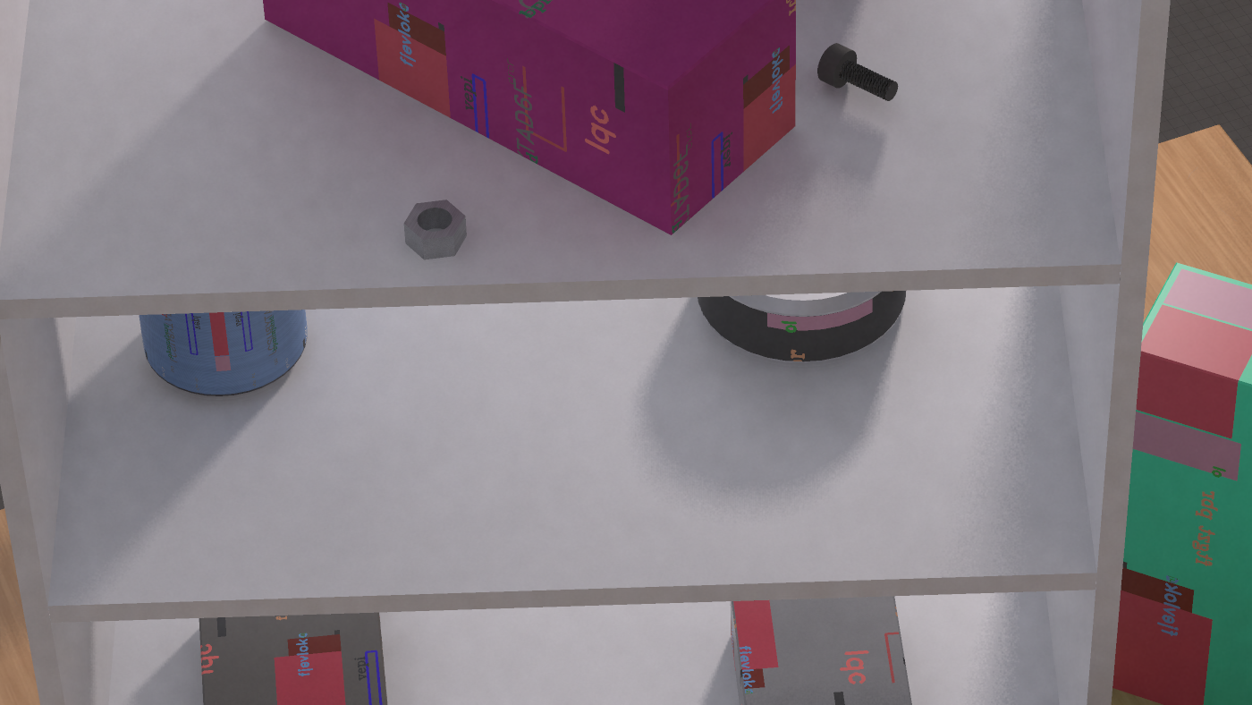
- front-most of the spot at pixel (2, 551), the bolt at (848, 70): bolt at (848, 70)
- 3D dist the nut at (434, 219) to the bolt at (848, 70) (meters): 0.17
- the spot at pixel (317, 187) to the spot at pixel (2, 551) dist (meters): 0.61
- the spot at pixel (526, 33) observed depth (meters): 1.55
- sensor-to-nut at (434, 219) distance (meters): 1.56
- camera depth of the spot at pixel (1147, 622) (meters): 2.02
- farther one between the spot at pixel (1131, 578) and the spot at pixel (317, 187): spot at pixel (1131, 578)
